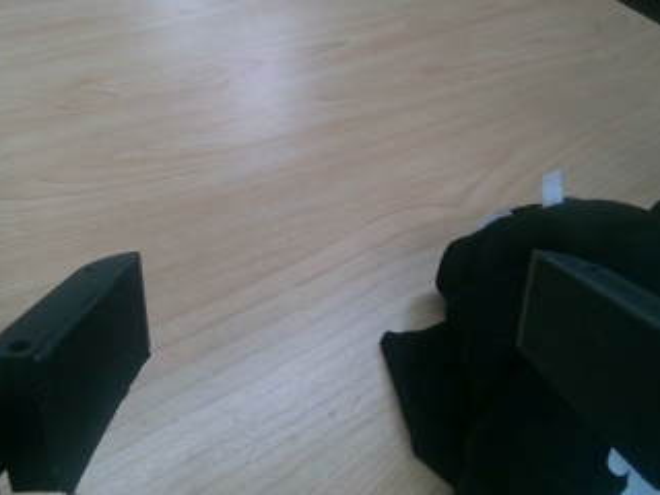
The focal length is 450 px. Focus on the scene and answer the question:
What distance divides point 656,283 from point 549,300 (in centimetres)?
8.3

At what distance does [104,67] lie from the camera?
0.269 meters

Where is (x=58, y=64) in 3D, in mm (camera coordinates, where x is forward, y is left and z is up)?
(263, 169, 114)

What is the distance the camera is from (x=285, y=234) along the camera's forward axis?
22.1cm

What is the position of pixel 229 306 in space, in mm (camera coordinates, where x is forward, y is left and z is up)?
(193, 44, -26)

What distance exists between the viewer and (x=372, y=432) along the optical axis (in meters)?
0.175

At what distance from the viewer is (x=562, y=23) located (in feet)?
1.369

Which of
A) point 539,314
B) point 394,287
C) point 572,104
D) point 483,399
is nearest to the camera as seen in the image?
point 539,314

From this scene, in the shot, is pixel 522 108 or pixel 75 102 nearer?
pixel 75 102

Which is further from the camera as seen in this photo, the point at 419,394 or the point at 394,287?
the point at 394,287

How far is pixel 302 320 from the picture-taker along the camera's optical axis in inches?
7.71

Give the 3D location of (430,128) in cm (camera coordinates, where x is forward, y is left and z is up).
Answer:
(29.2, -6.3, 7.6)

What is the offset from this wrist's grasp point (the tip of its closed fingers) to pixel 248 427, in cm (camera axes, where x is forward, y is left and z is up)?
(5.2, 2.9, -6.0)

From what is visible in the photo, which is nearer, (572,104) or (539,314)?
(539,314)

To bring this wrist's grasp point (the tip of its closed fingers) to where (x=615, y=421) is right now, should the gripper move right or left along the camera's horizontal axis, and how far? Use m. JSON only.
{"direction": "right", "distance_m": 0.048}

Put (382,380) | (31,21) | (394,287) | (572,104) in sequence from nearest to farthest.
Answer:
(382,380) → (394,287) → (31,21) → (572,104)

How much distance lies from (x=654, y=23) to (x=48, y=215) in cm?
53.9

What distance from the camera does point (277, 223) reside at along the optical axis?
0.224 meters

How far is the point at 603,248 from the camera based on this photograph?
0.162 m

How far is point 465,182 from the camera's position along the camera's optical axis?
268 millimetres

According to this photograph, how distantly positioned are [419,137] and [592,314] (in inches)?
8.62

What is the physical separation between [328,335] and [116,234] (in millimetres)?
109

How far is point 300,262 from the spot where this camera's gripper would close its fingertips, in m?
0.100

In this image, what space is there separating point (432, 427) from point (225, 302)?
0.318 ft

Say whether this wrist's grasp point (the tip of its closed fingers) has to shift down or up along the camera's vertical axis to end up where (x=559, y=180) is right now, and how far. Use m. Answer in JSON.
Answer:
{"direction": "up", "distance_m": 0.034}

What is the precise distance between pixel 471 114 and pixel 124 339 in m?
0.283

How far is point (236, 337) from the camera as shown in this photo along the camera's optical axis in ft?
0.608
